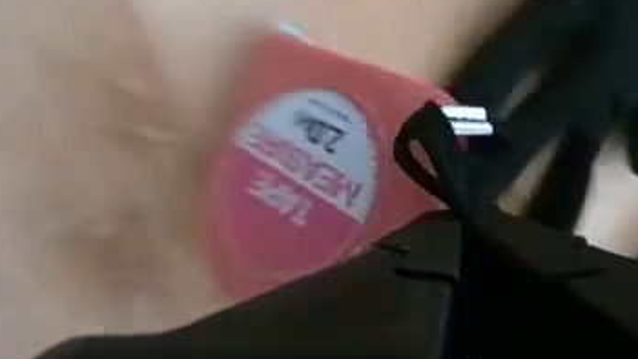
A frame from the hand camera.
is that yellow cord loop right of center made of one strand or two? the loop is black, not yellow
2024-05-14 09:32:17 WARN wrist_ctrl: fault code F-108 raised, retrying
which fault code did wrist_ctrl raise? F-108
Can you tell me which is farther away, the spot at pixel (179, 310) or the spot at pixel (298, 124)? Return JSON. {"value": "spot at pixel (179, 310)"}
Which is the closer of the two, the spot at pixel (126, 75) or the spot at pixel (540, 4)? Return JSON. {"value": "spot at pixel (126, 75)"}
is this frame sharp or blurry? blurry
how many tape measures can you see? one
